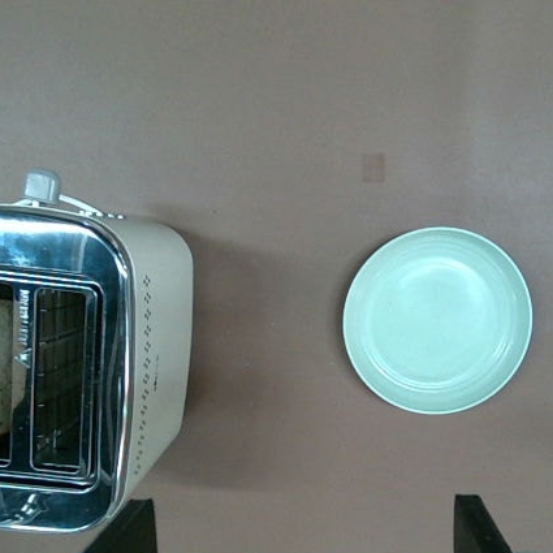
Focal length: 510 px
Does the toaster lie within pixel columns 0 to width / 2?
yes

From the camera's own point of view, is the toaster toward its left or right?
left

